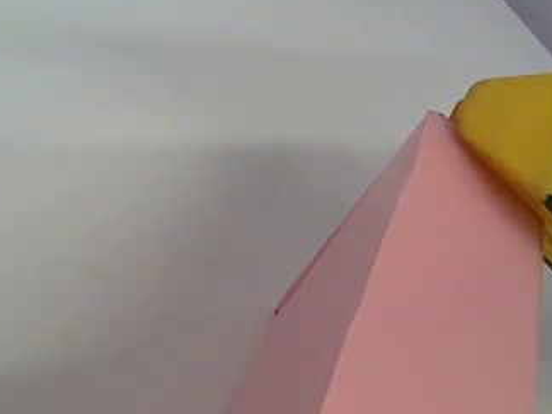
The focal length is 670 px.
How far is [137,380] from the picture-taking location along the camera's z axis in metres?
0.188

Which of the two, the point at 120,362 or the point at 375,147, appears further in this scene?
the point at 375,147

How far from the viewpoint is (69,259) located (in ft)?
0.665

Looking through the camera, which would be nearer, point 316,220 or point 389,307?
point 389,307

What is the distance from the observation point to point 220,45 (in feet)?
1.033

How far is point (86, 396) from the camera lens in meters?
0.178

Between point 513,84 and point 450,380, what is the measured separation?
83mm

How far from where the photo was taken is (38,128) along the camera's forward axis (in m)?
0.229

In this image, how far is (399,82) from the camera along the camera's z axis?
384 mm

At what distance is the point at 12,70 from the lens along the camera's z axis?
0.785ft

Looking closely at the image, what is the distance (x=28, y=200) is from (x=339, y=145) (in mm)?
152

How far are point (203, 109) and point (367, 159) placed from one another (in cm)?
8.4

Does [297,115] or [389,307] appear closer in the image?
[389,307]

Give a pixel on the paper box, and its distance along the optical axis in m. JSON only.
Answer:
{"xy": [437, 317], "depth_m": 0.131}

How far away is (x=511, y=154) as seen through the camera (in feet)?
0.533

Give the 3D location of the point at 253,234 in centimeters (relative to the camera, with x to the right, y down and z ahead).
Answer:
(-0.8, 1.0, 24.9)

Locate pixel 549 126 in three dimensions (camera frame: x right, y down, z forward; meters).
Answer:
(0.064, -0.019, 0.156)

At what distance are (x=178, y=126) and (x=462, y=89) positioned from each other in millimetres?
227
